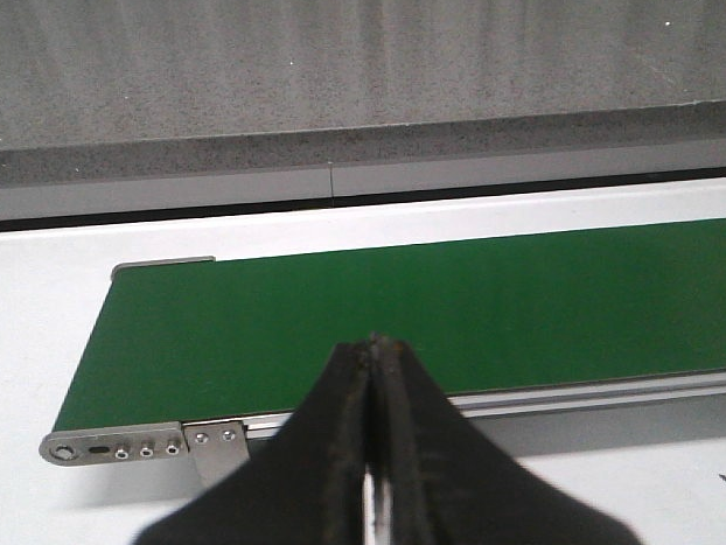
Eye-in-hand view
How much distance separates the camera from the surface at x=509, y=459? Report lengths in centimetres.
7.6

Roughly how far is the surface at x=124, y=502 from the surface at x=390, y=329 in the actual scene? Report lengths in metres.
0.200

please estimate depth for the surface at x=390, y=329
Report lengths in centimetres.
39.0

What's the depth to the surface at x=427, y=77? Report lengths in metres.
0.580

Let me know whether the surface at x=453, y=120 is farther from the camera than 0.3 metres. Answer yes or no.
yes

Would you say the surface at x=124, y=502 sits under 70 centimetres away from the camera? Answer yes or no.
yes

